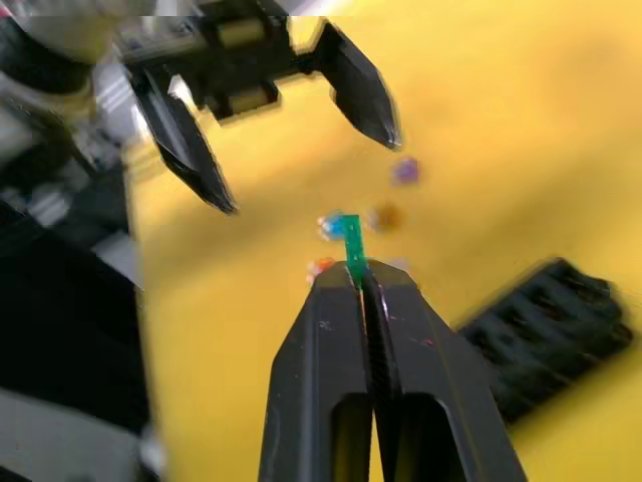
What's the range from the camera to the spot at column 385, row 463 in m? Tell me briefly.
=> Estimated at 0.07 m.
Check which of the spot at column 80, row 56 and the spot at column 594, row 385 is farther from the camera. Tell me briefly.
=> Farther: the spot at column 80, row 56
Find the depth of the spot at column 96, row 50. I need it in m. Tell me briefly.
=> About 0.24 m from the camera.
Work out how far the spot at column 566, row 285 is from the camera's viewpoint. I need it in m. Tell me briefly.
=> Around 0.17 m.
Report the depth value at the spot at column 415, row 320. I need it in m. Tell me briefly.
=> 0.07 m or so.
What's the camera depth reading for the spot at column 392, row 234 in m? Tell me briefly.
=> Roughly 0.26 m from the viewpoint.
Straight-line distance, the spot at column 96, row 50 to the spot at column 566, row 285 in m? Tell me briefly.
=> Somewhere around 0.29 m.
